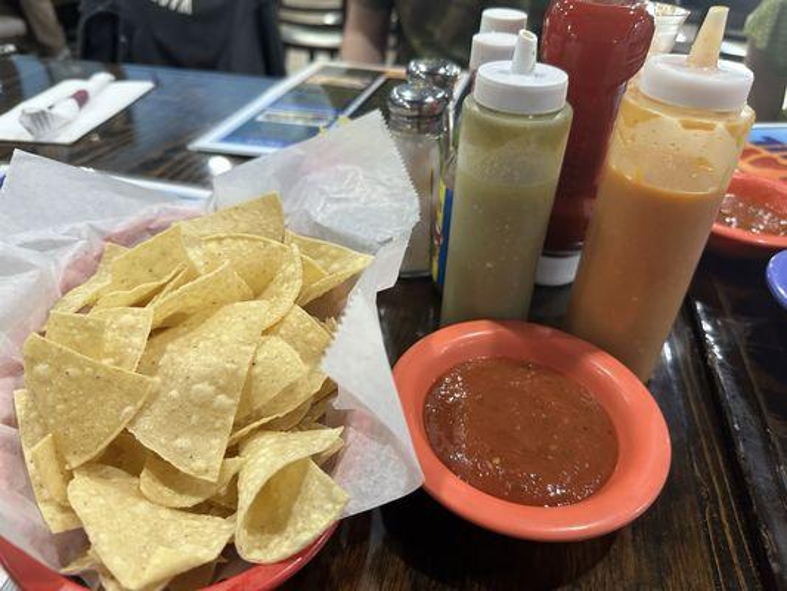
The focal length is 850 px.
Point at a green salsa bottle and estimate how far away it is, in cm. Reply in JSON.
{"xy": [504, 185], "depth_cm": 43.7}
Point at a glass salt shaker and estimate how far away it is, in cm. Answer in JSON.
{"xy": [420, 158], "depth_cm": 52.5}
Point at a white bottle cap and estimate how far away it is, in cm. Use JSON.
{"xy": [696, 83], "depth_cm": 37.9}
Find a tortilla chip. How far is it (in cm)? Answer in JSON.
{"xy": [198, 386], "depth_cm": 38.6}
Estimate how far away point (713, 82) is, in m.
0.378
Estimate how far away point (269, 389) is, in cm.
39.3
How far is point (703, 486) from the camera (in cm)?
41.9
